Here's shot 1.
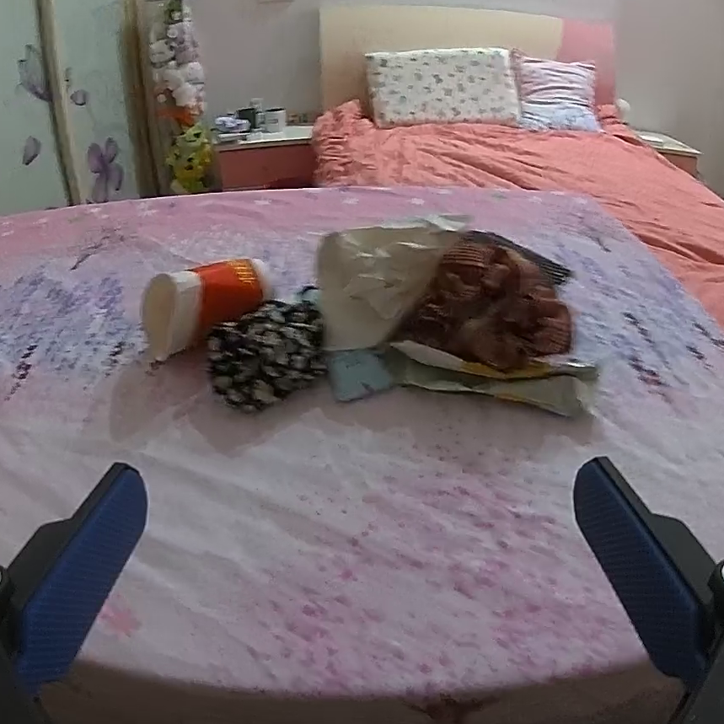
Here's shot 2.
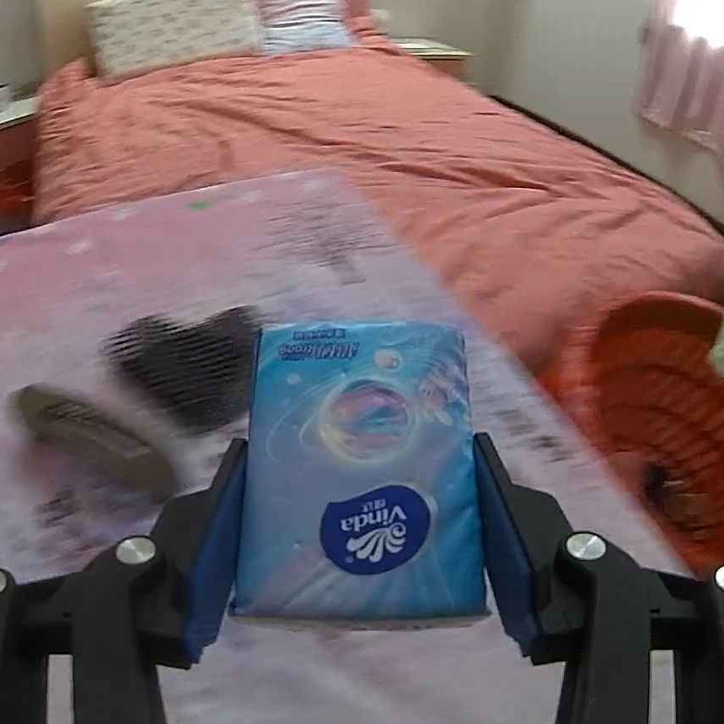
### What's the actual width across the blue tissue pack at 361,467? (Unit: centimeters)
about 5 centimeters

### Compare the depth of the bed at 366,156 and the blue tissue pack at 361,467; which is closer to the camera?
the blue tissue pack

